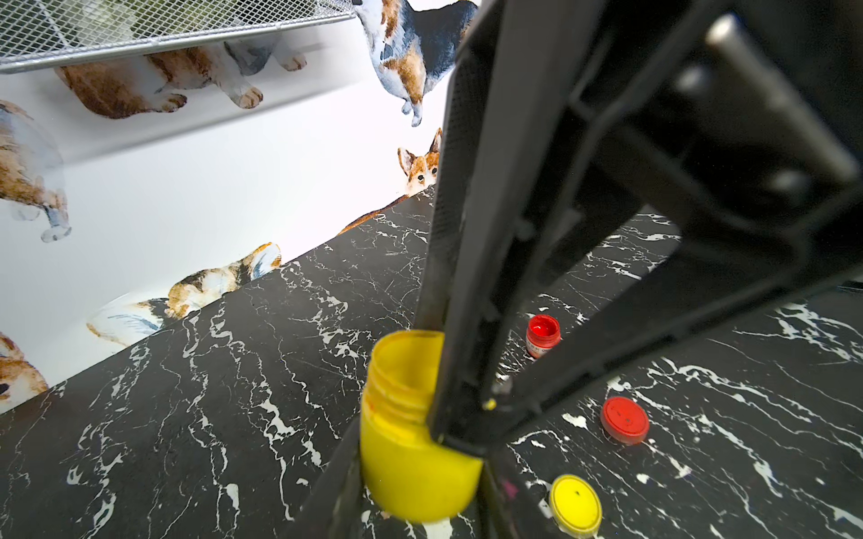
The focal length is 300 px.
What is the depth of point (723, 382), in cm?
27.1
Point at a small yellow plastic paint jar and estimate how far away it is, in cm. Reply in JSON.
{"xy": [420, 478], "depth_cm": 7.1}
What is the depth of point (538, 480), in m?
0.236
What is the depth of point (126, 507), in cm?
27.0
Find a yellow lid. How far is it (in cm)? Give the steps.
Pixel: (573, 498)
Opposite edges: (553, 513), (598, 498)
Apparent size = sqrt((598 - 553)**2 + (513 - 498)**2) = 47 px
Physical size ~ 3.4 cm
Distance from the camera = focal length * physical size / apparent size = 300 * 3.4 / 47 = 21.7 cm
